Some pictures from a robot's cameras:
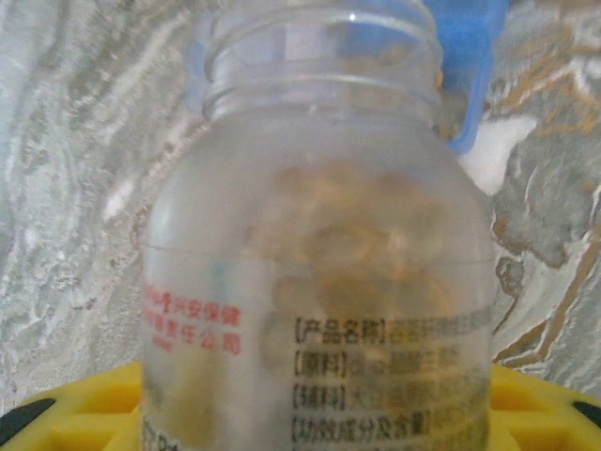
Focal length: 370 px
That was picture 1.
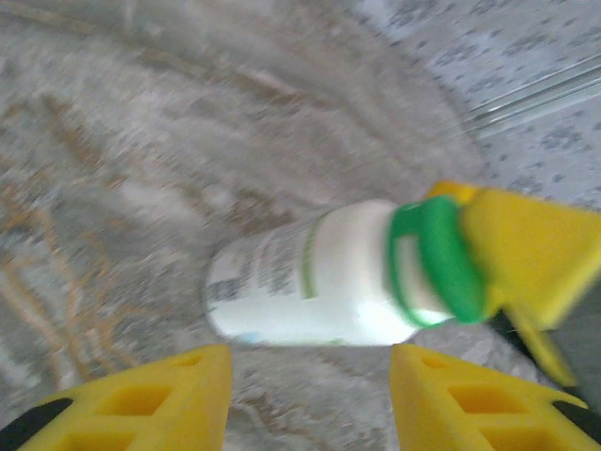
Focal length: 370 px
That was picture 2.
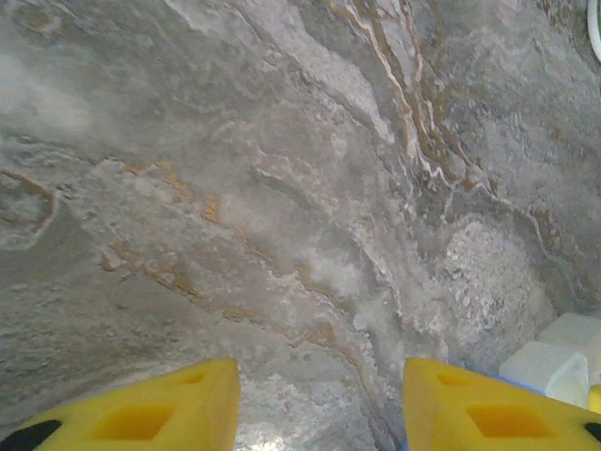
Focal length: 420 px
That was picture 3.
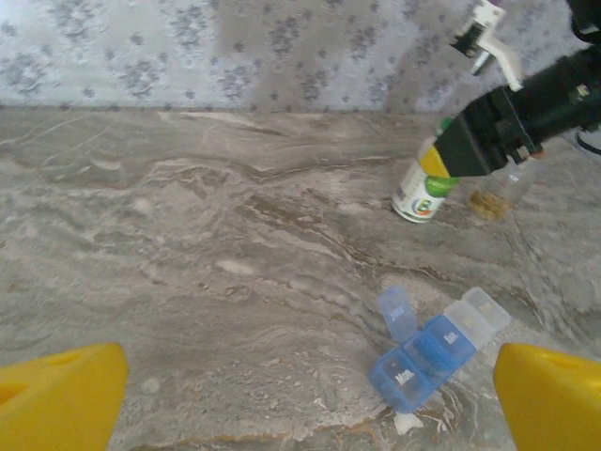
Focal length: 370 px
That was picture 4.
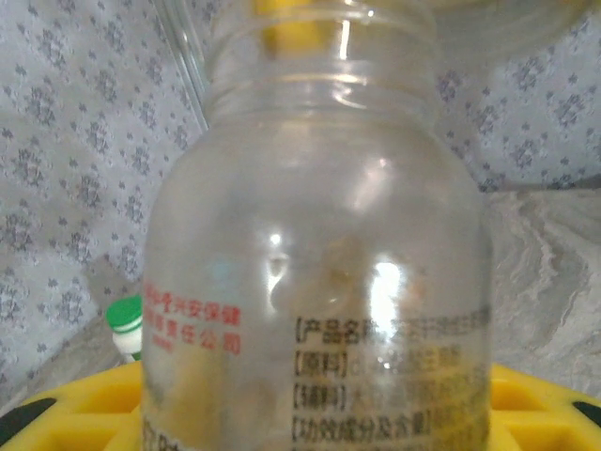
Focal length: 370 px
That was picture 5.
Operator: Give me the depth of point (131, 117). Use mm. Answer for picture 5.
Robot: approximately 633 mm
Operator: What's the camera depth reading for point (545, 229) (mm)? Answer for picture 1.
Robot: approximately 92 mm
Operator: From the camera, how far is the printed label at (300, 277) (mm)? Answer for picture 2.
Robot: approximately 124 mm
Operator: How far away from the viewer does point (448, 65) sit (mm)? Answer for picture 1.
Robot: approximately 100 mm
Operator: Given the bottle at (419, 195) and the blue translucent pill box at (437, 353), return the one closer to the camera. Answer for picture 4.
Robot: the blue translucent pill box
